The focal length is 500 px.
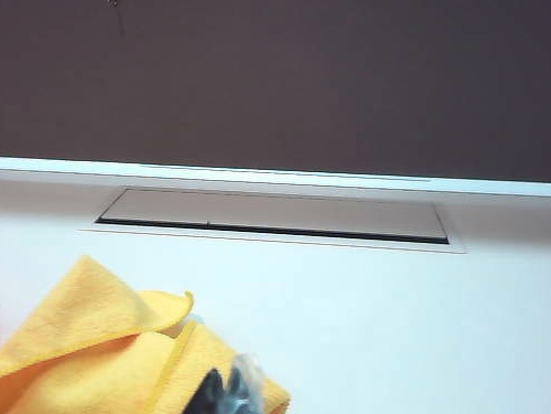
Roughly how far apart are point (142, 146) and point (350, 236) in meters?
0.292

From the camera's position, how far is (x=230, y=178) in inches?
25.35

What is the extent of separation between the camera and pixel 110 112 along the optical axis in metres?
0.616

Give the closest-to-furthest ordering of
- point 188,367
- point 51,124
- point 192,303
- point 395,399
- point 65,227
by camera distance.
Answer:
1. point 188,367
2. point 395,399
3. point 192,303
4. point 65,227
5. point 51,124

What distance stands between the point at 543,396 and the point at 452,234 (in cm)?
21.6

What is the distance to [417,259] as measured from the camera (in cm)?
48.1

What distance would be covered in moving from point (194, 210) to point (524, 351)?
353 mm

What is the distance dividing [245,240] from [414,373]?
0.718ft

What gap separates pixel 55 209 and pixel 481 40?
1.666 feet

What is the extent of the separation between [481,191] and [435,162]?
0.223ft

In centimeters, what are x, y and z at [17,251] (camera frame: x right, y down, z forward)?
(-24.9, 4.2, 48.8)

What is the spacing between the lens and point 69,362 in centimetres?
30.5

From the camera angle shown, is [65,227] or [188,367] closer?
[188,367]

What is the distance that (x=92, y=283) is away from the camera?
34.4 cm

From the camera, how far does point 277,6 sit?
21.35 inches

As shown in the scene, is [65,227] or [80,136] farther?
[80,136]

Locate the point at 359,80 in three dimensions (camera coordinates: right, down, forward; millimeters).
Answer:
(97, -145, 569)

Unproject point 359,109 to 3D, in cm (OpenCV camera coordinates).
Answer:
(9.9, -11.4, 58.4)

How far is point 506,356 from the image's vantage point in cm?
36.7

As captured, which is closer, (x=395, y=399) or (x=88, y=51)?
(x=395, y=399)

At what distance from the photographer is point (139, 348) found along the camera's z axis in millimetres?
313

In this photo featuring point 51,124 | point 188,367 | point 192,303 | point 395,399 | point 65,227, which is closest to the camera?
point 188,367

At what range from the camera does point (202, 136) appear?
2.028 ft
